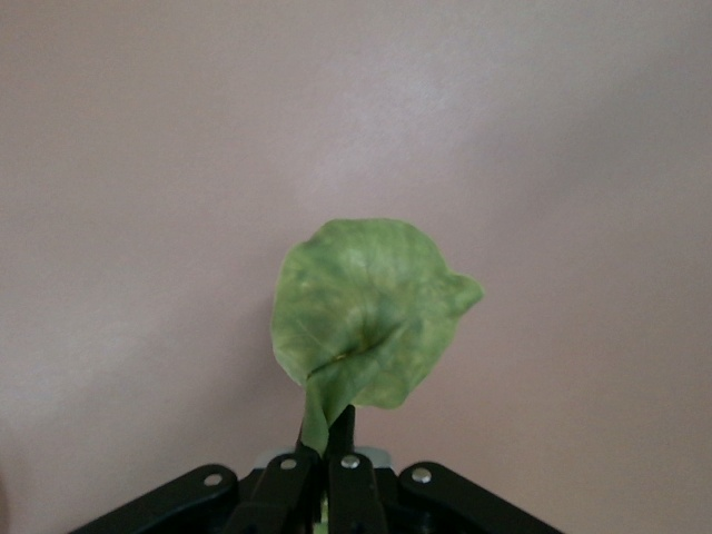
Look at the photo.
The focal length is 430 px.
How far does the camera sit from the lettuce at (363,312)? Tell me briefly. Depth: 16.0cm.
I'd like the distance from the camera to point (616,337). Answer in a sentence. It's about 39.2cm away.
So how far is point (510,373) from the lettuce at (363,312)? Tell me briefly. 28.2cm
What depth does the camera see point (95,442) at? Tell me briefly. About 38.8cm from the camera.
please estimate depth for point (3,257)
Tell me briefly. Approximately 35.9cm.
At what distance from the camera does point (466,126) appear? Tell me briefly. Somewhere near 35.7cm.
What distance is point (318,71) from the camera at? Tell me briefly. Approximately 34.6cm.
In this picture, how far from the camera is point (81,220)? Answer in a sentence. It's 35.7cm away.
